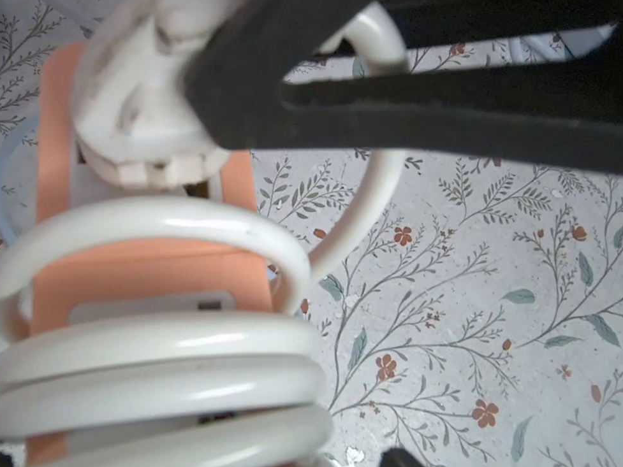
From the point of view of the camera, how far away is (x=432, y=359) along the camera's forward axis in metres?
0.31

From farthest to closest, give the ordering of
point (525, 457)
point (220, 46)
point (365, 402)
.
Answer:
point (525, 457) → point (365, 402) → point (220, 46)

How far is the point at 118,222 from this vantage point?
0.07 metres

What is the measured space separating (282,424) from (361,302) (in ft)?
0.79

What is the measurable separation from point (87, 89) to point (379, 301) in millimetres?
266

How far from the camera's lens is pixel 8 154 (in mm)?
243

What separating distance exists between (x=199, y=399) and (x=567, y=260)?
36.4cm

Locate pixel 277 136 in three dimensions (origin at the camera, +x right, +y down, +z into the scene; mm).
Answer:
(-6, -15, 69)

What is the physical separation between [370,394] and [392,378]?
1.8 centimetres

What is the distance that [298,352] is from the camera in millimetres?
76

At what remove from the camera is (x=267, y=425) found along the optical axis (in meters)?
0.07

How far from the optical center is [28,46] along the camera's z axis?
0.26 metres

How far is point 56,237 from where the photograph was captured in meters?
0.06

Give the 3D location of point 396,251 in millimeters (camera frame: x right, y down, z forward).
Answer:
(55, 12, 322)

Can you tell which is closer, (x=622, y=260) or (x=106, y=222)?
(x=106, y=222)

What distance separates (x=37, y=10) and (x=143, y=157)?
0.952ft

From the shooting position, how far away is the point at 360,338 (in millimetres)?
300

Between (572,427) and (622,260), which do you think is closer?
(572,427)

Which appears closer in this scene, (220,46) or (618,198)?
(220,46)

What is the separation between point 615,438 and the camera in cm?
35.0

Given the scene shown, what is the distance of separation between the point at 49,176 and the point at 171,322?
0.133ft

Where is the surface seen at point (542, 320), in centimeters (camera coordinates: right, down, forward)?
(15.5, 5.7, 34.9)

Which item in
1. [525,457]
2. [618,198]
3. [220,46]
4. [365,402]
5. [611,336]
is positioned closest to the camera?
[220,46]
